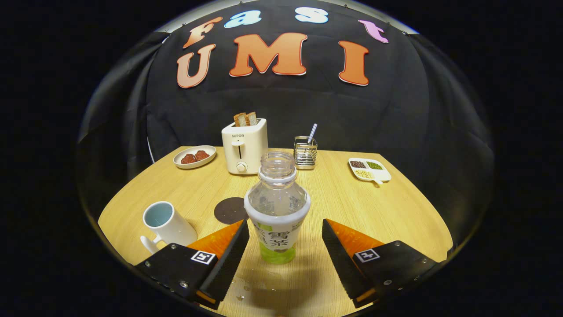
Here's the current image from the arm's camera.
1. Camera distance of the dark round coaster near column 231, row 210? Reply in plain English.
The camera is separated from the dark round coaster near column 231, row 210 by 29.7 centimeters.
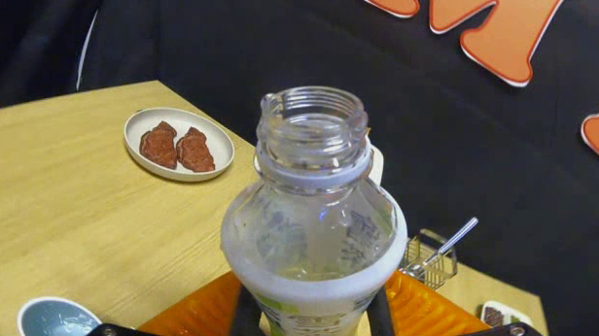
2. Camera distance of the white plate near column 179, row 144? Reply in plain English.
The camera is separated from the white plate near column 179, row 144 by 53.3 centimeters.
